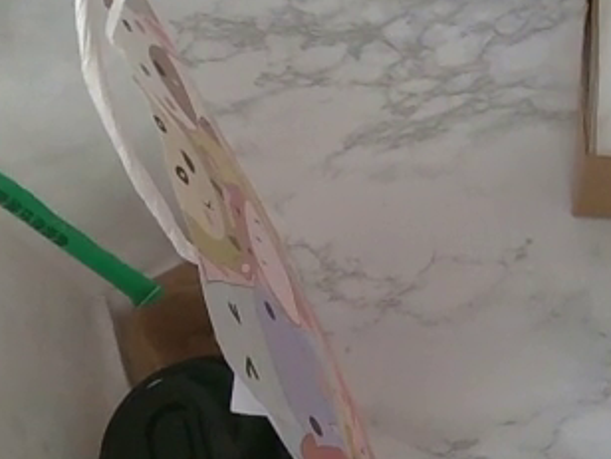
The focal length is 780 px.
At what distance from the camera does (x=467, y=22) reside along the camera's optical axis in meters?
0.556

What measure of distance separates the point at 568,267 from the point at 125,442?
0.273 meters

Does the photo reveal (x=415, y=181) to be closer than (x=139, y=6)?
No

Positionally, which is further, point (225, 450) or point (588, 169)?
point (588, 169)

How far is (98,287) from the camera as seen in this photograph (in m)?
0.437

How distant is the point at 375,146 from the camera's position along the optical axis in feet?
1.717

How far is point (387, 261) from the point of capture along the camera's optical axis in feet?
1.572

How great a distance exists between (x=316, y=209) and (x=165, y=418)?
23.1 centimetres

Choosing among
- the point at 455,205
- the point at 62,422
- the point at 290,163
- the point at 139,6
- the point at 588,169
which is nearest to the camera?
the point at 139,6

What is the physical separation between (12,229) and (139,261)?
0.088 m

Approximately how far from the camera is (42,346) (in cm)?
34.7

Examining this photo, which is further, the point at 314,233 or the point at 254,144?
the point at 254,144

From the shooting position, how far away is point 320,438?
0.656 ft

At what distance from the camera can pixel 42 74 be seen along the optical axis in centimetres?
30.5

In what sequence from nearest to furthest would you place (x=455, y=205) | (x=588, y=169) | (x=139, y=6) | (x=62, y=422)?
1. (x=139, y=6)
2. (x=62, y=422)
3. (x=588, y=169)
4. (x=455, y=205)

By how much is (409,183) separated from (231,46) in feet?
0.607

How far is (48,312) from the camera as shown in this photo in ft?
1.208

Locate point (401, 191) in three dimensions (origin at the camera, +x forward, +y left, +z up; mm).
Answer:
(502, -59, 22)

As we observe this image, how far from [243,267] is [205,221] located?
18 millimetres

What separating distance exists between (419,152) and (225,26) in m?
0.192

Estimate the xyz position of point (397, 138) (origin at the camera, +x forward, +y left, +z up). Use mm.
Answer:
(522, -58, 57)

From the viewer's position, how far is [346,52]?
1.863 ft

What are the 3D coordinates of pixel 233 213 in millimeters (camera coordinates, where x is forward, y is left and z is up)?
(239, 22, 4)
